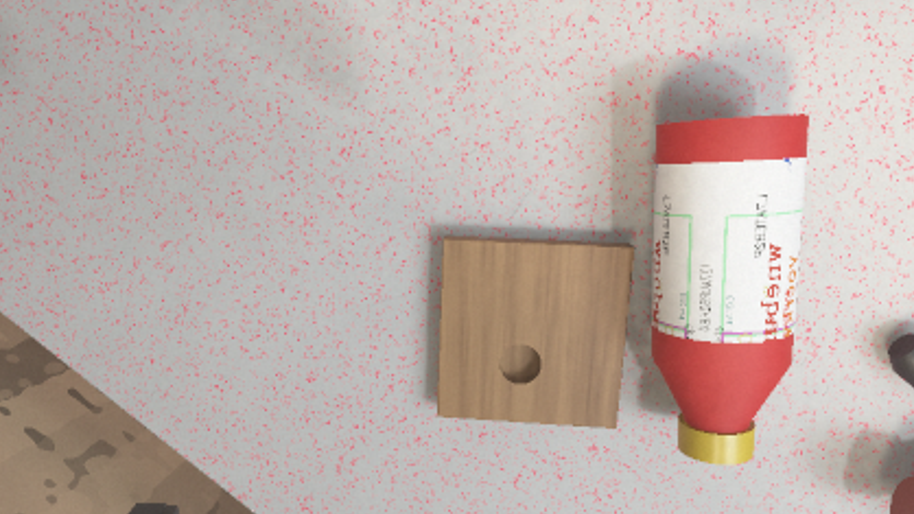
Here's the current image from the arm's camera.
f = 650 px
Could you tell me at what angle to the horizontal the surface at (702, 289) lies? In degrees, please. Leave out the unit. 33
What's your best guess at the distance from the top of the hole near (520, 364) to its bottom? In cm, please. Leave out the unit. 0.8
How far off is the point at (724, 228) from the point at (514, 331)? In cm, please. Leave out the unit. 9.7
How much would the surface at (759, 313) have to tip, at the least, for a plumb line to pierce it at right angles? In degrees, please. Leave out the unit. 12
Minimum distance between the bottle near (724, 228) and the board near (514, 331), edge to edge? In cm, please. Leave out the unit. 0.8
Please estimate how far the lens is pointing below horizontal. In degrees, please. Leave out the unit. 81
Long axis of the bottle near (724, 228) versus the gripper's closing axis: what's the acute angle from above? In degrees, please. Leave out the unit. 86
